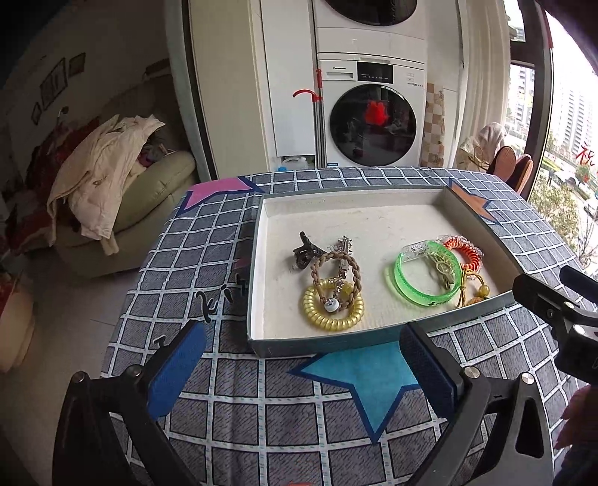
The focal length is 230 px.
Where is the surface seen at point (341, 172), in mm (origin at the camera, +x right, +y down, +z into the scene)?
(78, -163, 424)

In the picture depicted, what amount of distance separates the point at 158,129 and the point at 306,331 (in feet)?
4.047

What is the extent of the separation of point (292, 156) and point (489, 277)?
1260mm

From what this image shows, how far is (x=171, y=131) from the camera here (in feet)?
3.011

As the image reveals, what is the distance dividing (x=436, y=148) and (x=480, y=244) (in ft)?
4.224

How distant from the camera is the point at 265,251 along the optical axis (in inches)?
10.72

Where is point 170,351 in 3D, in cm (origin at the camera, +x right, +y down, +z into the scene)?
(-5.1, 3.8, 7.5)

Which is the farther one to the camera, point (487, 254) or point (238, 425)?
point (487, 254)

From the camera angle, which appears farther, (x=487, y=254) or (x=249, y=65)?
(x=249, y=65)

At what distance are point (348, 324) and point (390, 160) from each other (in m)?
1.286

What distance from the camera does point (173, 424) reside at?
0.431 feet

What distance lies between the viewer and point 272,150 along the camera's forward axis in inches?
46.43

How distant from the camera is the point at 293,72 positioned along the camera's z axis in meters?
0.921

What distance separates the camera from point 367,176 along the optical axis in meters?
0.408

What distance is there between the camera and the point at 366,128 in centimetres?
108.7

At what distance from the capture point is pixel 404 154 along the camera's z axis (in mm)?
1177

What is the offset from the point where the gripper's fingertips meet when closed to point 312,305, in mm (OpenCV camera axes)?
(10, 10, 72)

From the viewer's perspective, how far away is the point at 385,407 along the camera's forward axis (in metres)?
0.139

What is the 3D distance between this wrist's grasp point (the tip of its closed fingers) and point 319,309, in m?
0.078

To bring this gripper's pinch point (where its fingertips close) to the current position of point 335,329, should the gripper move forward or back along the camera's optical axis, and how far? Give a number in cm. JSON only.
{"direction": "forward", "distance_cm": 5.7}

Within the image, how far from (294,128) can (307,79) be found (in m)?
0.300

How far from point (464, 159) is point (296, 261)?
1.088 m

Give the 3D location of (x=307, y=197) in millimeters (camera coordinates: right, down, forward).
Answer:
(8, -80, 311)

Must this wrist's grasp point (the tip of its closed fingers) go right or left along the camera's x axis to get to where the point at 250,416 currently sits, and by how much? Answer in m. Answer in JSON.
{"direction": "left", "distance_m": 0.038}

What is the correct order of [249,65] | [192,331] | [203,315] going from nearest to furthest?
[192,331] < [203,315] < [249,65]

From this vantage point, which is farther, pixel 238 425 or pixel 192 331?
pixel 238 425

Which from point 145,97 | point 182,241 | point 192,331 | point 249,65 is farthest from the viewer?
point 145,97
